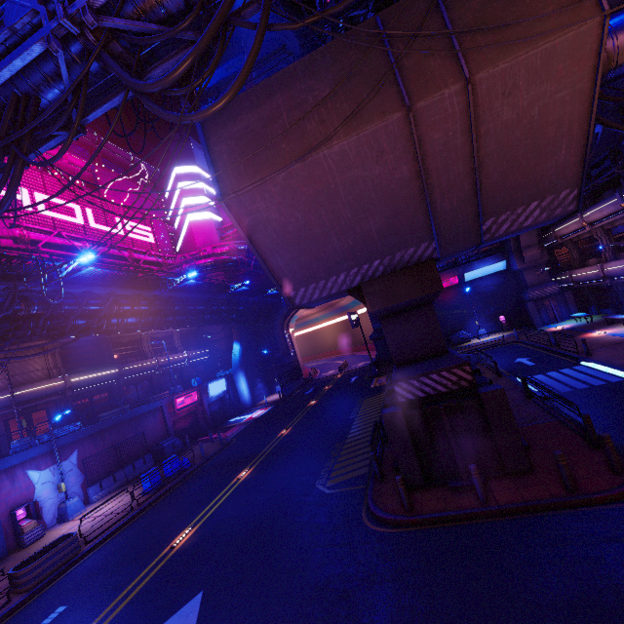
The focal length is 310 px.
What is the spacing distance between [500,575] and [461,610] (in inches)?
48.9

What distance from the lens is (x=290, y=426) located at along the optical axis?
2458 centimetres

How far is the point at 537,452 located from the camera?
1066cm

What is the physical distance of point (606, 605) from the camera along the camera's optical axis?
18.6ft

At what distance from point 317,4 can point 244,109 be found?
1347 centimetres

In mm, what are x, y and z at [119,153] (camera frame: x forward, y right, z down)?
(40531, -25015, -20582)

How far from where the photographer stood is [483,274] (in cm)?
3703

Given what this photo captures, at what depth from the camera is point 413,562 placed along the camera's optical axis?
7.97 metres

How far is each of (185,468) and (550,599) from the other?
67.5ft

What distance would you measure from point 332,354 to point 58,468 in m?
61.8

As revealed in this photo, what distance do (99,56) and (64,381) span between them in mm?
26822

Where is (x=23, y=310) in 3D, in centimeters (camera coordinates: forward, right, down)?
(1495, -1380, -7)

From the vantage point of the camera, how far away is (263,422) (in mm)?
28719

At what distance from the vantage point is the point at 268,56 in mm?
9578

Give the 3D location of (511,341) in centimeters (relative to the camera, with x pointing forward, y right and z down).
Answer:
(2978, 1903, 284)

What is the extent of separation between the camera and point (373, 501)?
10773mm

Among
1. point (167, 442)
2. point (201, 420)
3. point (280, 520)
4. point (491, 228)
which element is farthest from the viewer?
point (201, 420)

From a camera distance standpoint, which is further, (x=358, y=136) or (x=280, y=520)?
(x=280, y=520)

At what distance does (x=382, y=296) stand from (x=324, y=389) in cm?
2630

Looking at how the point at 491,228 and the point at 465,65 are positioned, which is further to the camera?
the point at 491,228

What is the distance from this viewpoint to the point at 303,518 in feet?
37.5

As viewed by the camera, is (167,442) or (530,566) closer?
(530,566)

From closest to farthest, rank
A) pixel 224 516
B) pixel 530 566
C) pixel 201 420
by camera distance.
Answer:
1. pixel 530 566
2. pixel 224 516
3. pixel 201 420
